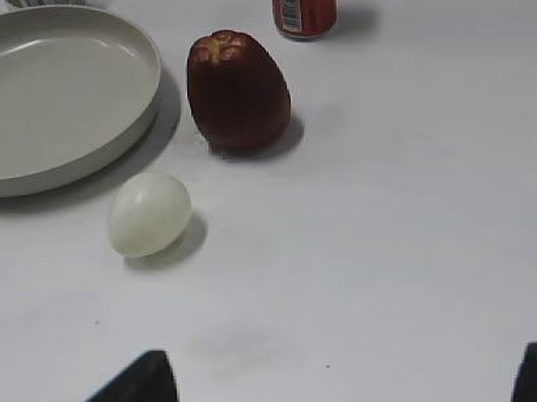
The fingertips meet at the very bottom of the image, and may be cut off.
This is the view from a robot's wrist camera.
[INFO] claw alignment to the fruit at 236,92: left: 62 mm / up: 7 mm
[INFO] forward distance from fingertips along the gripper's pointing direction to the fruit at 236,92: 305 mm
